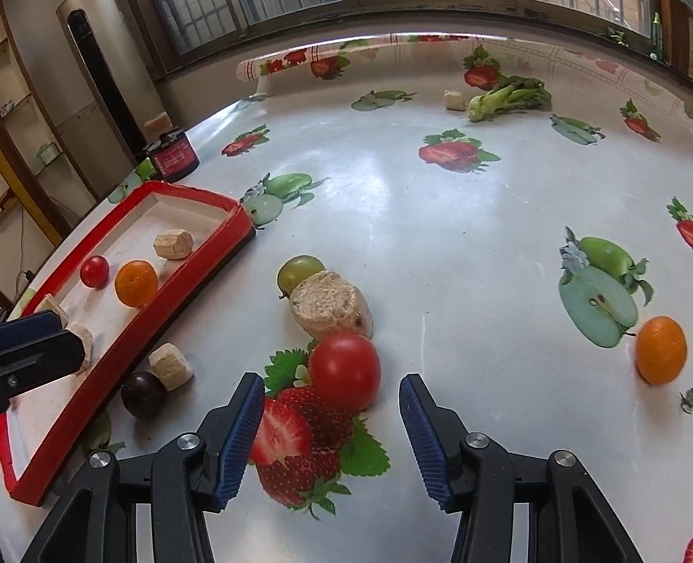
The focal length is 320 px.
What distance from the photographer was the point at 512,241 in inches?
7.20

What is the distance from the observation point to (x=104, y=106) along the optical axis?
1.220 m

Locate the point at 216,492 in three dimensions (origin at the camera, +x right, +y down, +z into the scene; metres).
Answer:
(-0.031, 0.051, 0.059)

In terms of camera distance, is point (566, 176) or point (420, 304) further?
point (566, 176)

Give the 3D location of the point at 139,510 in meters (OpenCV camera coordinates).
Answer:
(-0.112, 0.124, 0.110)

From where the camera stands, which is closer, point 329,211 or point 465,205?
point 465,205

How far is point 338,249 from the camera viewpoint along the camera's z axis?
0.206 metres

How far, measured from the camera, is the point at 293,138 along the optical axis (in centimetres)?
34.7

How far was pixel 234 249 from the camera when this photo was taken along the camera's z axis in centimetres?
21.9

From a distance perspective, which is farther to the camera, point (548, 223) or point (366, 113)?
point (366, 113)

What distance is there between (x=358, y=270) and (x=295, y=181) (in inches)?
5.13

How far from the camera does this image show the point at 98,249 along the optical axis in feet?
0.911

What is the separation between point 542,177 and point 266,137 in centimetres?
32.0

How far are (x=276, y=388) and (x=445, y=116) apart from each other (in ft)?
1.110

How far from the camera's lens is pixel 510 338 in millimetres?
143

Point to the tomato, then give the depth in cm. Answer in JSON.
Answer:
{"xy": [345, 371], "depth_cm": 12.4}

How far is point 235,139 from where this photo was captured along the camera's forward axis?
399mm
